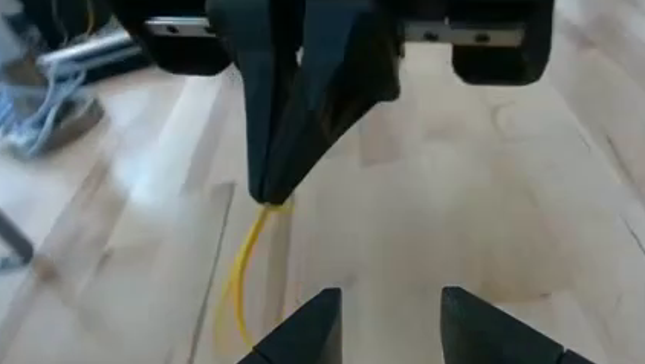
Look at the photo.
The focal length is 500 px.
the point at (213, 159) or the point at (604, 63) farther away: the point at (213, 159)
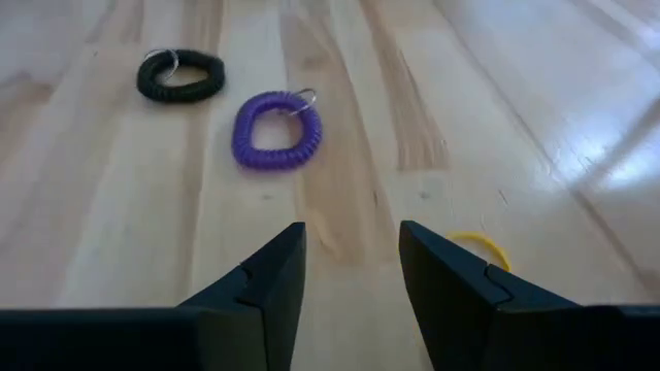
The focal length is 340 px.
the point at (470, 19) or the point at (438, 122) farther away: the point at (470, 19)
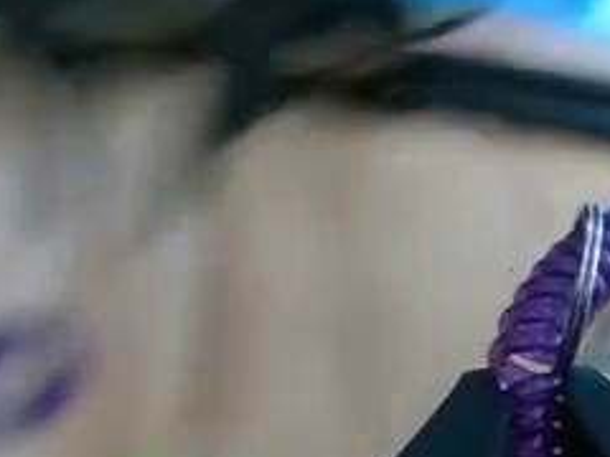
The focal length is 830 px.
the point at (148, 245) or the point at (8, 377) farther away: the point at (148, 245)
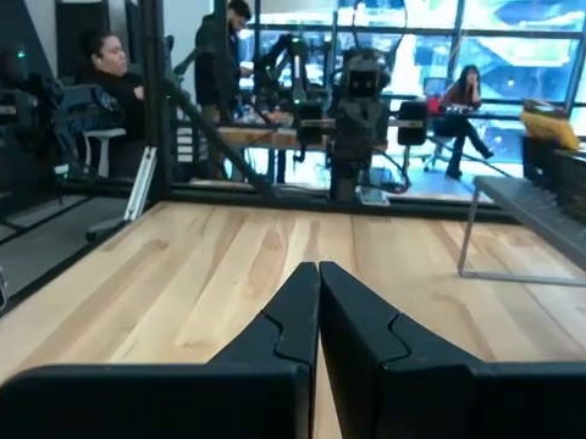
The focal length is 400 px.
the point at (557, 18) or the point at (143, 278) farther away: the point at (557, 18)
